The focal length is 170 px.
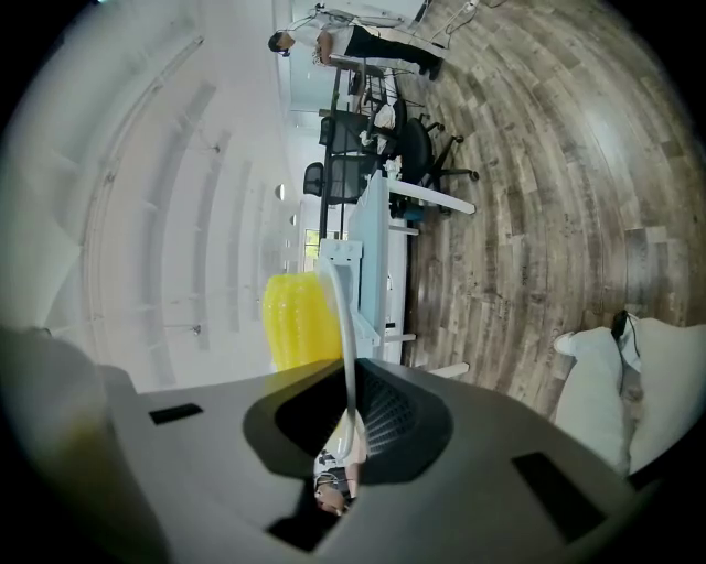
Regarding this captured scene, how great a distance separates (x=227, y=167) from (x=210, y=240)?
1.97 m

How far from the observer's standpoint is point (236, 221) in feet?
13.38

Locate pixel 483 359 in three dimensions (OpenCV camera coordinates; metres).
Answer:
(0.837, 0.517, 0.851)

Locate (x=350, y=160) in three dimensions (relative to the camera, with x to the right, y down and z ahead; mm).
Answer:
(-31, -1060, 1291)

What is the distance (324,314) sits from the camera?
103 mm

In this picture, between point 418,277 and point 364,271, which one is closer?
point 364,271

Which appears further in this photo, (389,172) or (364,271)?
(389,172)

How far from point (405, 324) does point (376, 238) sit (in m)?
1.37

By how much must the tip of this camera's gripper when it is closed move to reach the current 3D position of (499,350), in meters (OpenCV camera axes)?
(0.873, 0.372, 0.653)

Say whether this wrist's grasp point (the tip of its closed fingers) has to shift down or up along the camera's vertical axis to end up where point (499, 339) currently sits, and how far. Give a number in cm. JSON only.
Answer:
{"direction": "down", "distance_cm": 30.6}

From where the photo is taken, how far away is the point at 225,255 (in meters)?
3.80

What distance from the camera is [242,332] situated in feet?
14.68

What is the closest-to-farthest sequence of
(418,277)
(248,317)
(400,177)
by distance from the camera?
(400,177)
(418,277)
(248,317)

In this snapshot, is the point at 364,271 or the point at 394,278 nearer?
the point at 364,271

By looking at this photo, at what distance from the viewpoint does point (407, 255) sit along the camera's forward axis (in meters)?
1.83

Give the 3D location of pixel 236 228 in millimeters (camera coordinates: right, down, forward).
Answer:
(-3393, -1484, 4137)

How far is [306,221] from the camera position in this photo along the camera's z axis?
6.09 metres

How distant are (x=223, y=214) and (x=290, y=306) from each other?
5003mm

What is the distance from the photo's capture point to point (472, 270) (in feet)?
3.31

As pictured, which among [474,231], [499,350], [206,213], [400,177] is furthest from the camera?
[206,213]

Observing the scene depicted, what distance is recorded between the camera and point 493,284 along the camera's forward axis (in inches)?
33.28

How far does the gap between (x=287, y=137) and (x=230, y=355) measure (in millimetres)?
5983

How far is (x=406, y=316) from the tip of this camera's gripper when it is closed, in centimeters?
187.5

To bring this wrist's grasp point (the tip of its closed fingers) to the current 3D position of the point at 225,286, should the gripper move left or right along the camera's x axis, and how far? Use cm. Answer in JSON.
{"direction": "left", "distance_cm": 345.0}

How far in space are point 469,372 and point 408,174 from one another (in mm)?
1460

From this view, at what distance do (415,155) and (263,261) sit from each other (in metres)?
6.08

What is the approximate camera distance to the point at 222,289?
3713mm
